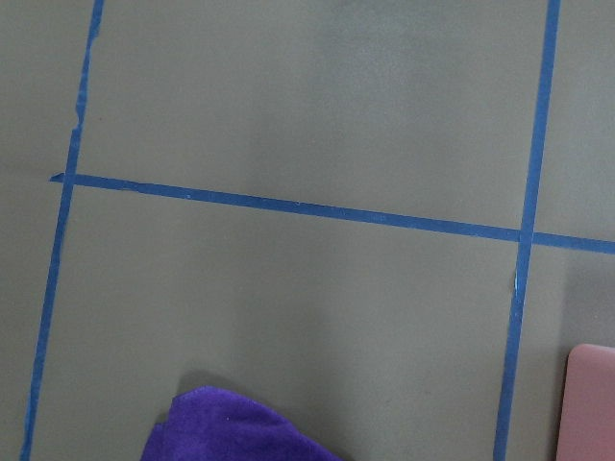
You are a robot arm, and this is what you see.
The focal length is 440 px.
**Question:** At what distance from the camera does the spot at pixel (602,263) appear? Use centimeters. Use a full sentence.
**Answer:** The range from the camera to the spot at pixel (602,263) is 36.4 centimeters.

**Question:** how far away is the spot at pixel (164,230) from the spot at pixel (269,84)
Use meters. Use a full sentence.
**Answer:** A string stretched from the spot at pixel (269,84) to the spot at pixel (164,230) would measure 0.159 meters.

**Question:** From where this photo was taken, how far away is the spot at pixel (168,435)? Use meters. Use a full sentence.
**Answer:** Looking through the camera, the spot at pixel (168,435) is about 0.361 meters away.

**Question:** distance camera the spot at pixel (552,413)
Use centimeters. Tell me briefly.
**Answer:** The spot at pixel (552,413) sits 36.0 centimeters from the camera.

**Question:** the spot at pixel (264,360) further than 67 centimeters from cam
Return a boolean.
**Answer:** False

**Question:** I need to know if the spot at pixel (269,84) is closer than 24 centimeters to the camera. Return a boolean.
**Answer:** False

